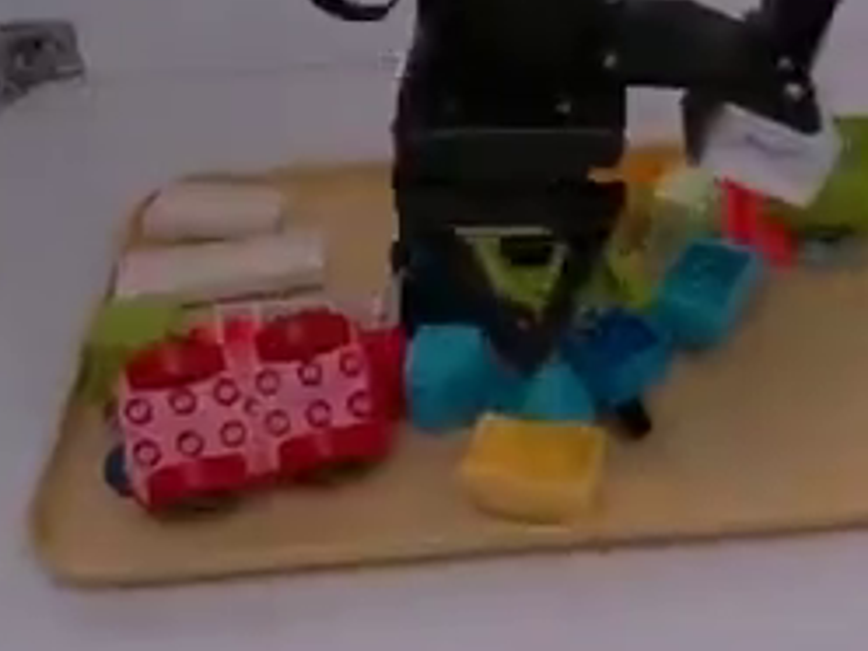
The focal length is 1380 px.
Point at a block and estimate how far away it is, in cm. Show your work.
Position in the image: (523, 470)
Edges: (460, 464), (599, 477)
Apparent size = sqrt((599 - 460)**2 + (477 - 464)**2) = 140 px
Physical size ~ 5.1 cm
Distance = focal length * physical size / apparent size = 1380 * 5.1 / 140 = 50.3 cm
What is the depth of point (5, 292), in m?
0.647
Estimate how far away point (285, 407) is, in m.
0.513
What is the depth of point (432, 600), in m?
0.483
